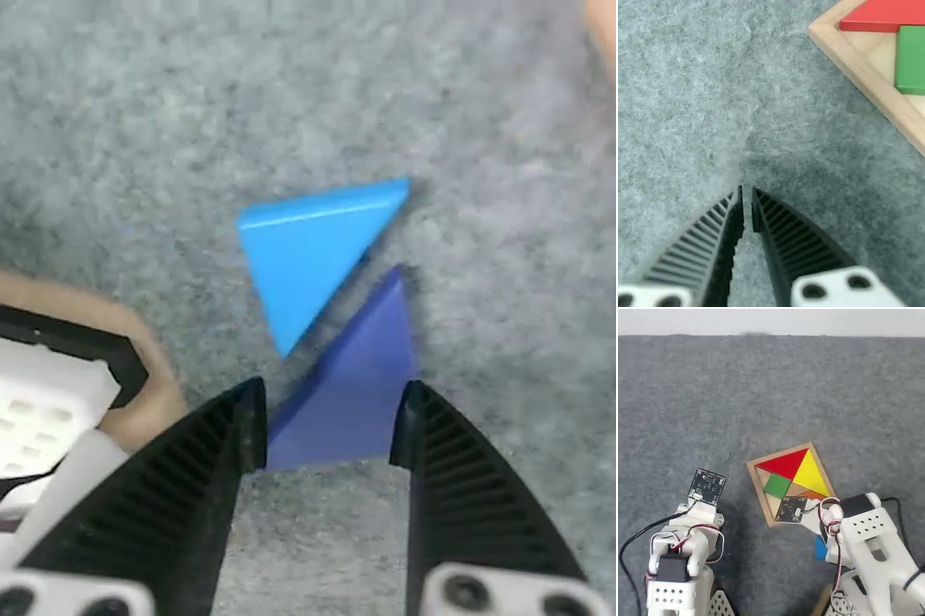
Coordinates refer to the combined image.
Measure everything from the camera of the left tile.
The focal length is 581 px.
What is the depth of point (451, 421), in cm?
11.1
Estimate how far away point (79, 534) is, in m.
0.08
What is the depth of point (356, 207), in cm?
11.3
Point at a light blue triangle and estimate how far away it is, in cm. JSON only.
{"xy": [310, 251], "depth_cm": 11.9}
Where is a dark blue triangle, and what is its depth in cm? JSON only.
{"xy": [355, 372], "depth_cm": 13.8}
